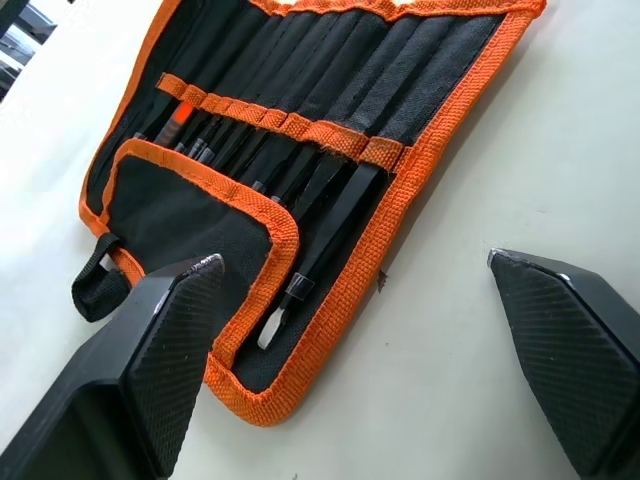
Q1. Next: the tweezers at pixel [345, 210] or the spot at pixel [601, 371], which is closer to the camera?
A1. the spot at pixel [601, 371]

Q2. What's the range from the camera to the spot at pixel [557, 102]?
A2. 11 cm

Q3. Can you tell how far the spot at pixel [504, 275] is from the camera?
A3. 9 cm

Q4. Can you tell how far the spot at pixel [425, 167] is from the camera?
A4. 11 cm

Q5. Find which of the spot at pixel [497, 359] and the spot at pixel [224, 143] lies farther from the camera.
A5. the spot at pixel [224, 143]

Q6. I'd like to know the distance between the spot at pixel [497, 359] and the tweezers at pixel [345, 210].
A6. 6 cm

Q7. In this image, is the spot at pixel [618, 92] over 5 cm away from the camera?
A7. yes

